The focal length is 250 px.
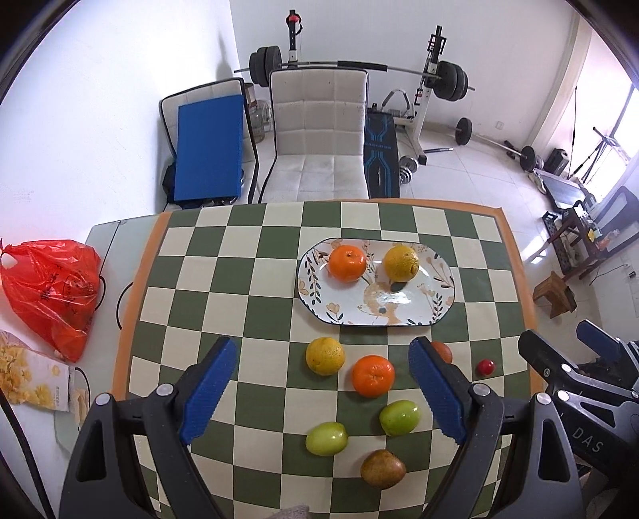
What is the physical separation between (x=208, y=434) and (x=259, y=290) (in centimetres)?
27.0

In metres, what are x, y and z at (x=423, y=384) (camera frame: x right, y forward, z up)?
(0.044, 0.091, -0.049)

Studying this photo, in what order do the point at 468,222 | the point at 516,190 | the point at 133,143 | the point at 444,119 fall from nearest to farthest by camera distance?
the point at 468,222
the point at 133,143
the point at 516,190
the point at 444,119

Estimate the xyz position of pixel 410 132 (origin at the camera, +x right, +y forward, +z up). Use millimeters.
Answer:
(764, 1750, 1180)

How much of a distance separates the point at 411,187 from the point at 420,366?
1639mm

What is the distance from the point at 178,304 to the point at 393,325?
1.255 feet

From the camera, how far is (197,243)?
1.521 feet

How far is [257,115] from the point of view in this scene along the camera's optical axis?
65.45 inches

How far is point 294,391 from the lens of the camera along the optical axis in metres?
0.342

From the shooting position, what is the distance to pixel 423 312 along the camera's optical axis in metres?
0.384

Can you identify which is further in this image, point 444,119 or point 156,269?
point 444,119

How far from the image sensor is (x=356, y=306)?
1.299 ft

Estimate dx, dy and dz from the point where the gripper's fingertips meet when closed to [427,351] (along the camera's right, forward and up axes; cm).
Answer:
(4.6, -3.6, 0.0)

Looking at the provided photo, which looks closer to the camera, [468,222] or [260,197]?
[468,222]

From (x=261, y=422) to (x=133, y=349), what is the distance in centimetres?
29.0

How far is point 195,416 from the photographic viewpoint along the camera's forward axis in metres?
0.066

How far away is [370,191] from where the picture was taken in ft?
4.432

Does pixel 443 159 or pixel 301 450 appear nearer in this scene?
pixel 301 450

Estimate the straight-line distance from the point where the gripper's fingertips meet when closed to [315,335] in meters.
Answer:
0.261

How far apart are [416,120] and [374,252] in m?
1.807

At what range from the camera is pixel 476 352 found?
0.359 meters

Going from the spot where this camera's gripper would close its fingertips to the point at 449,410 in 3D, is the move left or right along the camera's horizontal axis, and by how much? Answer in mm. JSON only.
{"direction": "right", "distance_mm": 46}

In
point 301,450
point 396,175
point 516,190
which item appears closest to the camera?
point 301,450

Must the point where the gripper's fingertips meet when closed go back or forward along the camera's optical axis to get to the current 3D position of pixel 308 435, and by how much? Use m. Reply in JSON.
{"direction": "forward", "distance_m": 0.155}

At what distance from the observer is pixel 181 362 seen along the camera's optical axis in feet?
1.168

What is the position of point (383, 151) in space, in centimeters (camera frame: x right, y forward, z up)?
(40.8, 142.8, 78.4)

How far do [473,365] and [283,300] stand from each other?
13.99 inches
